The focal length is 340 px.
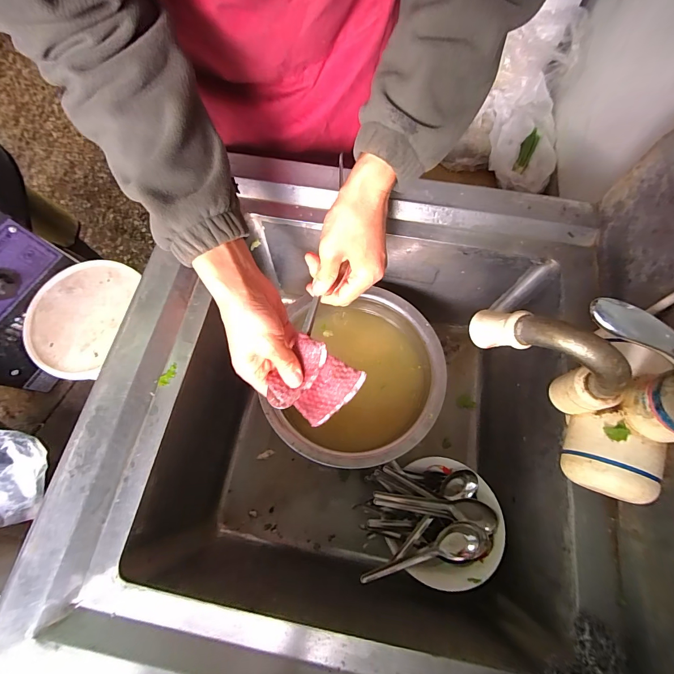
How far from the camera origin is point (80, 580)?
0.316 m

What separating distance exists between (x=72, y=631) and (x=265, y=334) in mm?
307

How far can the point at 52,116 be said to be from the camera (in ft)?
5.064

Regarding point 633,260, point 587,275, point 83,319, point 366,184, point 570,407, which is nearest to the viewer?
point 570,407

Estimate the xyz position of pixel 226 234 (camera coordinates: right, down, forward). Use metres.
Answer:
(-0.108, -0.101, 0.337)

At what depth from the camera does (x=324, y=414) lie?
0.408m

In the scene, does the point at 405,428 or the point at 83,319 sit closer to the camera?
the point at 405,428

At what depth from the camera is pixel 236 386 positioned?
1.917 ft

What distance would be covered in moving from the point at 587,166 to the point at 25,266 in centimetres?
101.4

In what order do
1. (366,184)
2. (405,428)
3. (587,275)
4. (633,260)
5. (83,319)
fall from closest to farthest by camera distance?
(366,184), (633,260), (587,275), (405,428), (83,319)

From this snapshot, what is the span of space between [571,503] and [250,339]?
1.186 feet

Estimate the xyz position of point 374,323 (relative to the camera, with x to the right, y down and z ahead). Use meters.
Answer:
(0.062, -0.023, 0.576)

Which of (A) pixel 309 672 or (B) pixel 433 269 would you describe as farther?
(B) pixel 433 269

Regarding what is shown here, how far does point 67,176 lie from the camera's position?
1.458m

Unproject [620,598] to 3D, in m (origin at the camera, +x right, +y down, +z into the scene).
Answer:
(0.261, 0.241, 0.315)

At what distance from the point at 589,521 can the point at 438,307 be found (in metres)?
0.371

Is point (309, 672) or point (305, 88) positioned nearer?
point (309, 672)

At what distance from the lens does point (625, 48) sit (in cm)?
59.3

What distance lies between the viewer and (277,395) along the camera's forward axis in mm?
381

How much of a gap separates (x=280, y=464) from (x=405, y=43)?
57.6cm

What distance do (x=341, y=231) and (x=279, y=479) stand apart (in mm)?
429

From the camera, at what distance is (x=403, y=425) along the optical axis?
533 mm

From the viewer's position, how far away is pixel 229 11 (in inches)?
13.70
